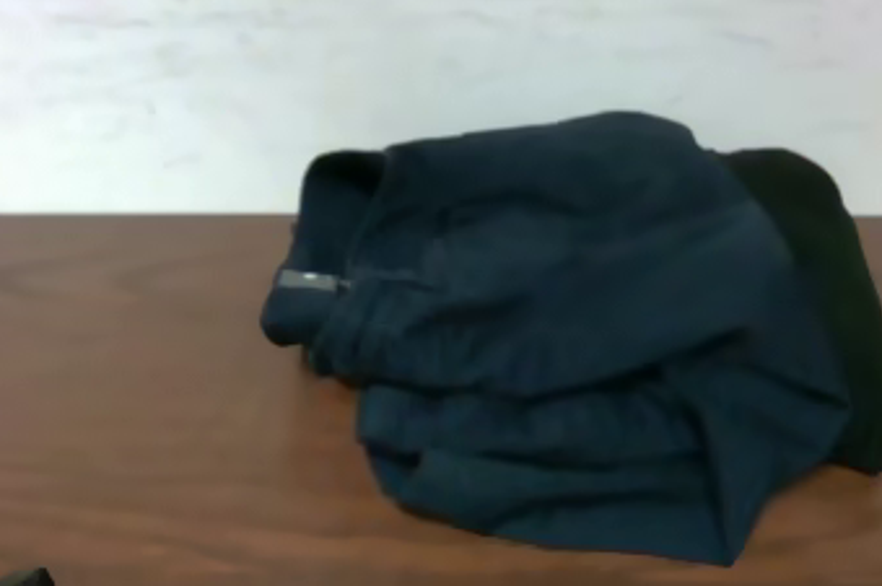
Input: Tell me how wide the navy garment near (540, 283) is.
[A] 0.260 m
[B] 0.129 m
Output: [A]
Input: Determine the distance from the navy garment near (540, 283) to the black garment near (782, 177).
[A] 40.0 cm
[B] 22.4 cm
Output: [B]
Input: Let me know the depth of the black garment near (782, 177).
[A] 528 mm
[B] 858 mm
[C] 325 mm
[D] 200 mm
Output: [A]
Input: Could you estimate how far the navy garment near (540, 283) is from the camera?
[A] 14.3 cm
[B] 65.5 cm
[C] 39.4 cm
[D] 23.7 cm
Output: [C]
